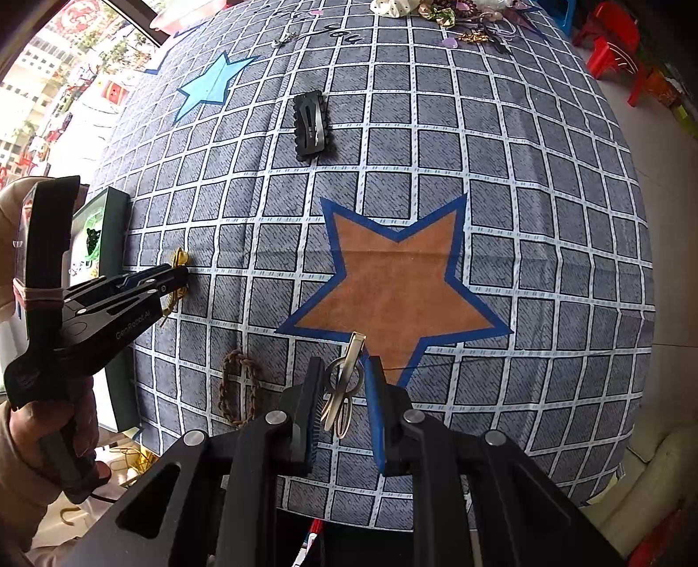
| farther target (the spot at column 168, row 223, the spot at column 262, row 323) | the spot at column 168, row 223 |
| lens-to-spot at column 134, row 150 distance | 26 cm |
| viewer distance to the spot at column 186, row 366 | 21 cm |
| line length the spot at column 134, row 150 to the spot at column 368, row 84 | 32 cm |
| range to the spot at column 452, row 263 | 18 cm |
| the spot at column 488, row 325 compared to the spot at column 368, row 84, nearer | the spot at column 488, row 325 |
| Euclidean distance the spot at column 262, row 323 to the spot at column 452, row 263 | 14 cm |
